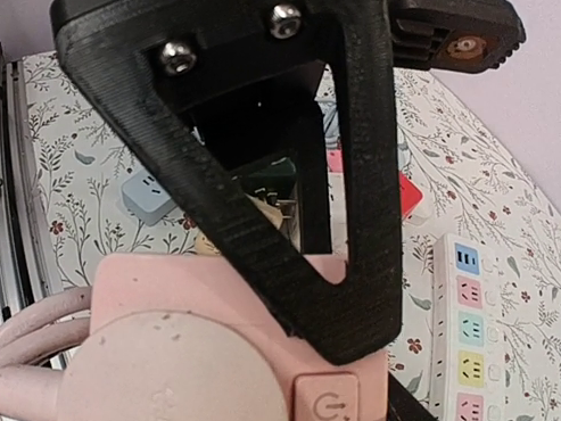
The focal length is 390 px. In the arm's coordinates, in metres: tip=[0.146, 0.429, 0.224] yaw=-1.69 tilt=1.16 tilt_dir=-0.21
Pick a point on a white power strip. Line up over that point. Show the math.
White power strip: pixel (468, 378)
Where the gripper would land: (234, 376)
Offset right in the image ≈ 0.255 m
Offset up in the image ≈ 0.020 m
Image right, in the arm's axes = (cos(yaw), sin(yaw)) = (cos(-1.69), sin(-1.69)) = (-0.119, -0.993)
Image up, in the arm's axes = (-sin(yaw), cos(yaw)) = (0.993, -0.119)
Move = offset right × image right + offset up × image up = 0.255 × (-0.119, -0.993) + 0.020 × (0.993, -0.119) = (-0.010, -0.256) m
New position = tip + move = (0.146, 0.429) + (-0.010, -0.256) = (0.136, 0.173) m
Length of the move = √((-0.010)² + (-0.256)²) = 0.256 m
Already lined up (within 0.02 m)? 0.256 ≥ 0.02, so no
